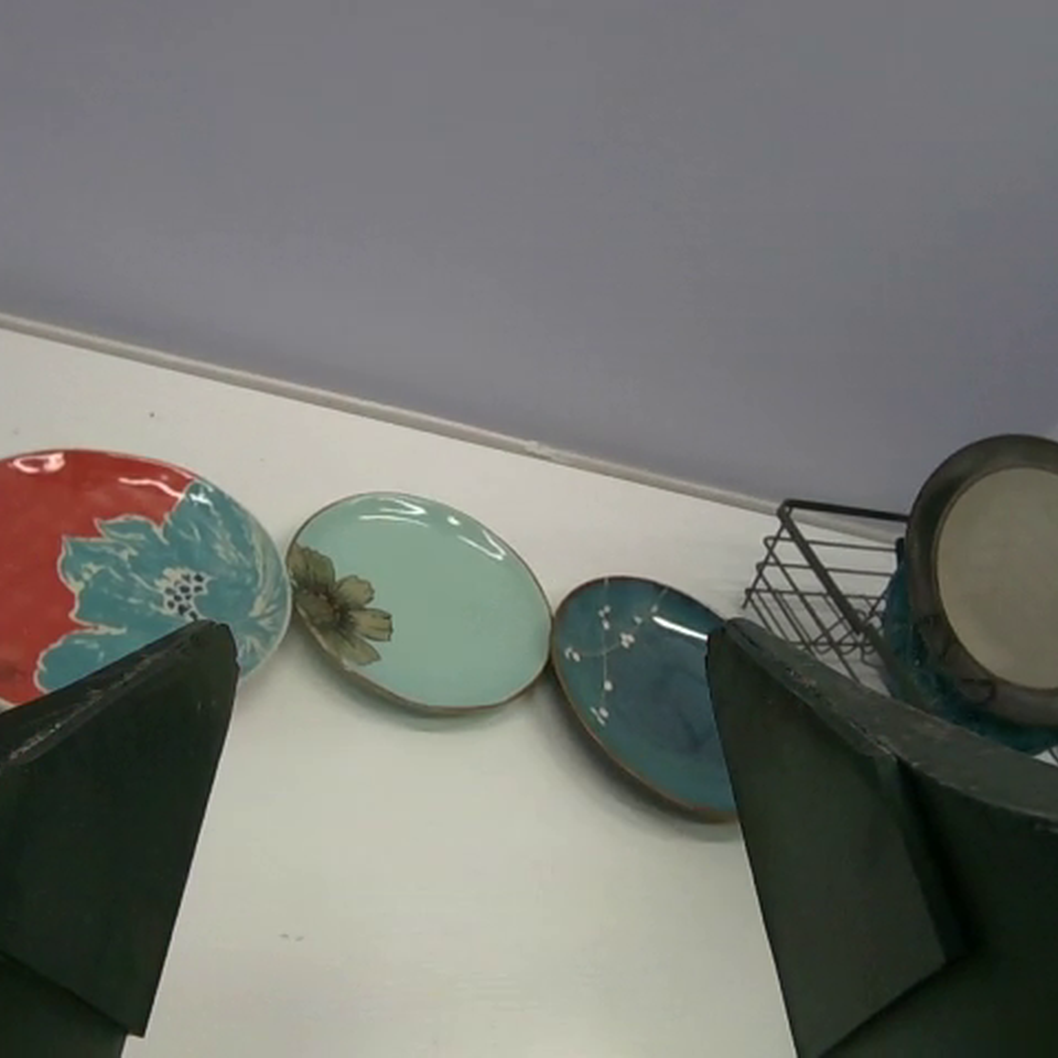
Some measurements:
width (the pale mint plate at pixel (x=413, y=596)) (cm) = 19.3
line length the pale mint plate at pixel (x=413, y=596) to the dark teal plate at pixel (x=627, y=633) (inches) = 6.9
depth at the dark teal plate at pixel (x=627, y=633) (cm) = 67.6
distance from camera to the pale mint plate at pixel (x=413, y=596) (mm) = 615
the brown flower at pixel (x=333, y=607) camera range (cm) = 57.5
